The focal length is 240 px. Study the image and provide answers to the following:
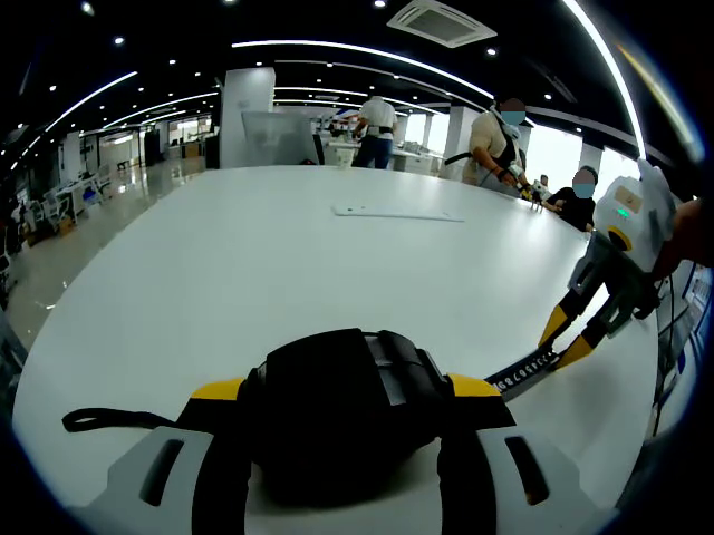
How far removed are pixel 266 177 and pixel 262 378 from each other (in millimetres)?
717

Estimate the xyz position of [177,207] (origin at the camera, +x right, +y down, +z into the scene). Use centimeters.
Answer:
(-39.5, -14.3, 41.6)

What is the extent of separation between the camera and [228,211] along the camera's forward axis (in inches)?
16.02

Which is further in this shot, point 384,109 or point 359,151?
point 359,151

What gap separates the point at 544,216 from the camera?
930mm

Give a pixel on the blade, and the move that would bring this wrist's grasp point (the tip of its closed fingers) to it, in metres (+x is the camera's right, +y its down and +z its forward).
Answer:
(522, 372), offset (0.142, 0.028, 0.031)

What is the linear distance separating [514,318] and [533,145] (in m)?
6.123

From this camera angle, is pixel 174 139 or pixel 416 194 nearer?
pixel 416 194

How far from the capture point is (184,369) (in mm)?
136

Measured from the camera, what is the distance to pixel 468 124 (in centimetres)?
466.1

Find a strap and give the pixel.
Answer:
[112,419]

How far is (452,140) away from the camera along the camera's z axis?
196.04 inches

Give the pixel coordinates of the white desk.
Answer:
(280,268)

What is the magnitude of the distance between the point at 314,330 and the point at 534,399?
0.212m

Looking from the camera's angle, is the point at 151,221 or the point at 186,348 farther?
the point at 151,221

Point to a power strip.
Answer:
(398, 211)

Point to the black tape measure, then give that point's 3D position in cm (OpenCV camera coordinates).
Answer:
(340, 428), at (-0.3, 4.9, 6.1)

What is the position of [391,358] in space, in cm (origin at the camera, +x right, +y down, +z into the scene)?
(1.3, 2.9, 7.3)

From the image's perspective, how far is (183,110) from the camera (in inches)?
137.58

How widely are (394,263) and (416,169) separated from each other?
143.56 inches

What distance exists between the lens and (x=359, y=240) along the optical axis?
0.348 metres

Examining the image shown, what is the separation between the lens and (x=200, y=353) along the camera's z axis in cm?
15.1
